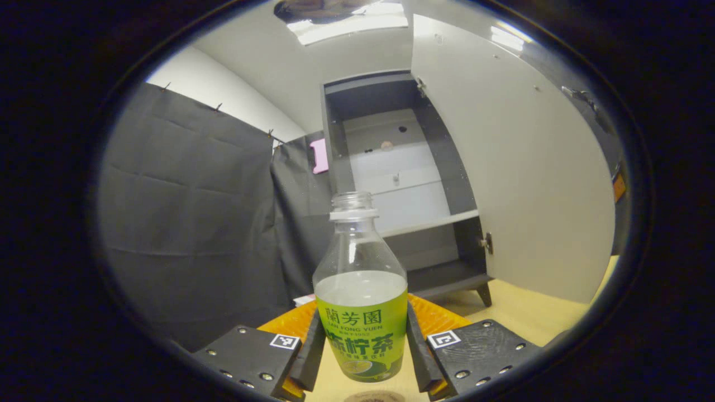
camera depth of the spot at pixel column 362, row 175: 409 mm
